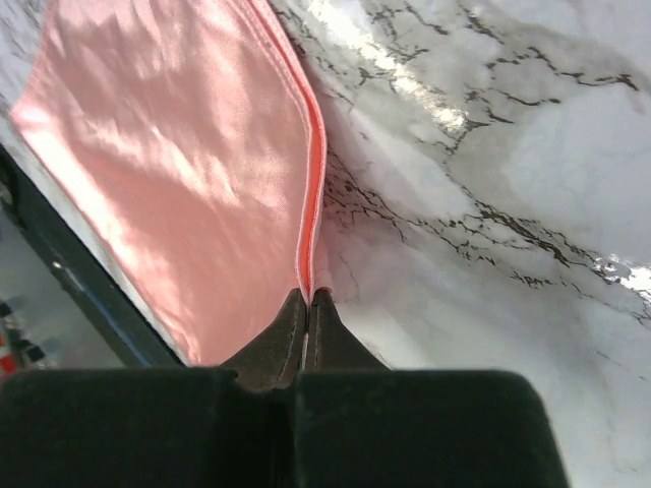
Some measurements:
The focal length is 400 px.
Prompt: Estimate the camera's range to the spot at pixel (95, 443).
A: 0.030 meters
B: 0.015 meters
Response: A: 0.030 meters

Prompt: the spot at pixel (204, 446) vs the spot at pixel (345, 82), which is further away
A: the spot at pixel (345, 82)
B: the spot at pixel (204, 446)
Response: A: the spot at pixel (345, 82)

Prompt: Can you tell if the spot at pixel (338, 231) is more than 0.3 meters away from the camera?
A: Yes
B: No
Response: B: No

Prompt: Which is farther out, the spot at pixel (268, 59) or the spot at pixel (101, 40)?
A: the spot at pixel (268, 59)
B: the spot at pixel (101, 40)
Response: B: the spot at pixel (101, 40)

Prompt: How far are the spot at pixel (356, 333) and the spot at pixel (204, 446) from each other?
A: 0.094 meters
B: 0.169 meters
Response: B: 0.169 meters

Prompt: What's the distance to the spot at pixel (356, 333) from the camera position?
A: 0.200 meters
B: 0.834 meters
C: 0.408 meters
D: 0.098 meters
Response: A: 0.200 meters

